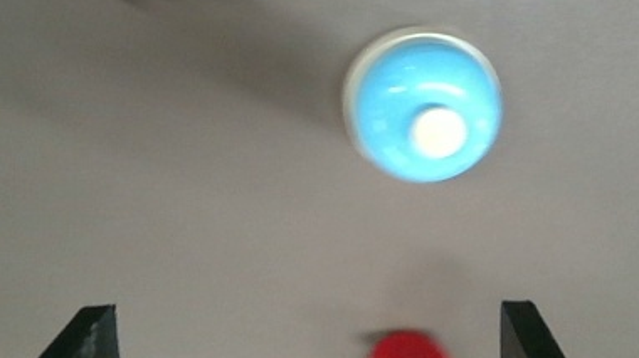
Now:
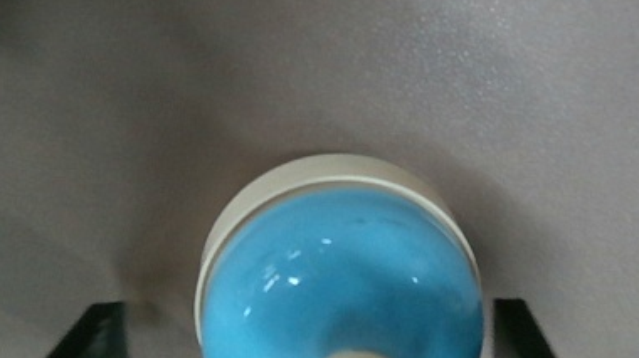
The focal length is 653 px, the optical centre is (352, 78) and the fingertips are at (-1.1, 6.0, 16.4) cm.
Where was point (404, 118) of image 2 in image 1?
[443, 3]
